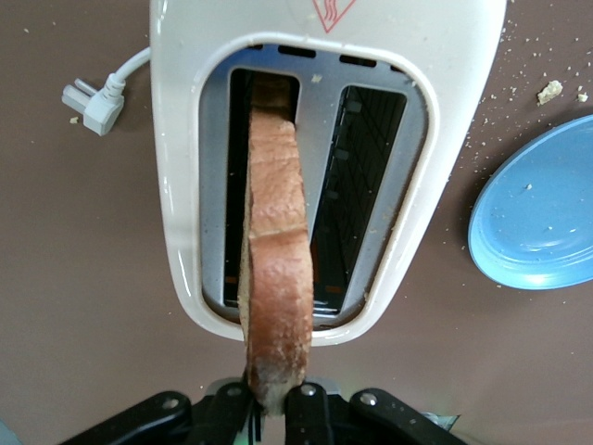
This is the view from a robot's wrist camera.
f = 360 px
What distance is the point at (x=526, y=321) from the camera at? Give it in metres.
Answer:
0.462
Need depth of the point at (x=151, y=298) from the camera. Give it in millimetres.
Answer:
427
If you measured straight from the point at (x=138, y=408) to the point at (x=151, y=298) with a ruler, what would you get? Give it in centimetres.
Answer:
34.7
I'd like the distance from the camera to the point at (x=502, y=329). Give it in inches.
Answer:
18.6
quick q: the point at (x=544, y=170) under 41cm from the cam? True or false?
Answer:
true
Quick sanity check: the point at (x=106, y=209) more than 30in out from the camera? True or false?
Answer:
false
